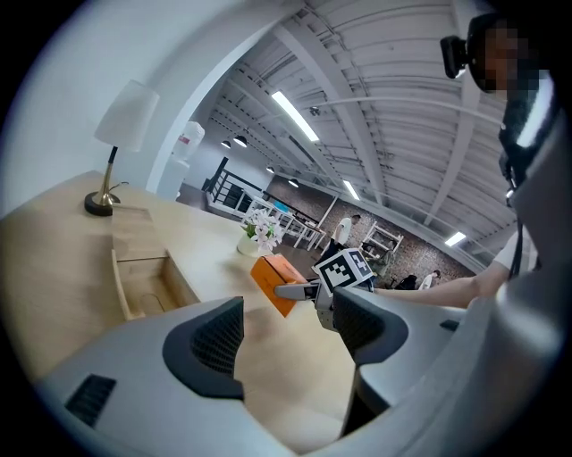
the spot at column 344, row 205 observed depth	4.3 m
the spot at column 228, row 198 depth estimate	3.6 m
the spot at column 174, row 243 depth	0.4 m
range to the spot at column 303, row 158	4.2 m
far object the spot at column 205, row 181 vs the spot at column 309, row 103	the spot at column 205, row 181
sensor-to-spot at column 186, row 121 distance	0.9 m
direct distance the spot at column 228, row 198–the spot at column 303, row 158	2.8 m
